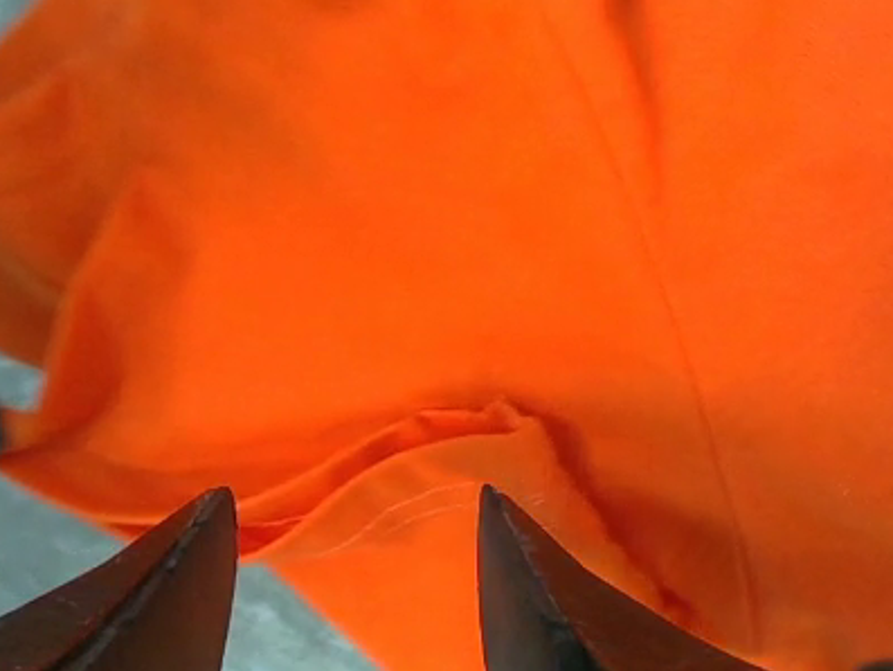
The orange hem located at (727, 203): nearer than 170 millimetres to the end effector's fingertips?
Yes.

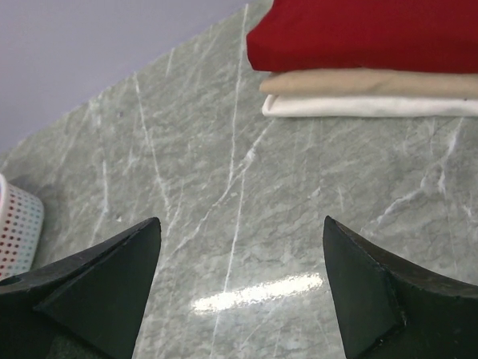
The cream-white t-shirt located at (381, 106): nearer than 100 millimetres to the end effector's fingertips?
No.

